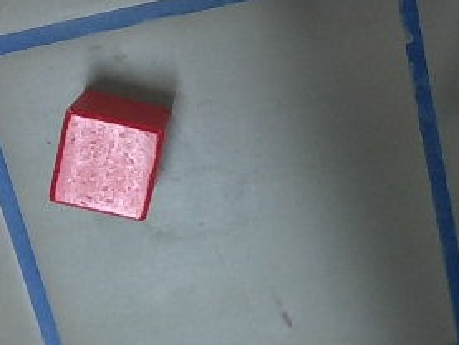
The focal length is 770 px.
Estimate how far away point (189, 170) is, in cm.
43.6
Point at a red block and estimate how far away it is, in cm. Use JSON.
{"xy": [110, 146], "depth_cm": 38.0}
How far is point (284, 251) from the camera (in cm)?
44.9
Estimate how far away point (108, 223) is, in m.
0.442
